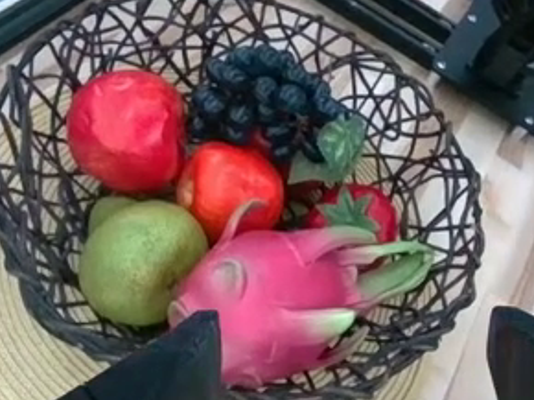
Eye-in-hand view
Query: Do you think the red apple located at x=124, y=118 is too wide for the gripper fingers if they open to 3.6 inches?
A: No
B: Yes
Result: A
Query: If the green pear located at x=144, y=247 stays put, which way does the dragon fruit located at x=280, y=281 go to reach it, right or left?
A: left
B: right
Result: A
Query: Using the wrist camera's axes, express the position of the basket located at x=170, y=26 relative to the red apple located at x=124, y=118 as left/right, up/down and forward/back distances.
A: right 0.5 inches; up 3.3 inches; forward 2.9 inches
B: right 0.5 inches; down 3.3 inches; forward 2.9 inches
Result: A
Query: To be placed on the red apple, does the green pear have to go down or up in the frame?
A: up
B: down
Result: A
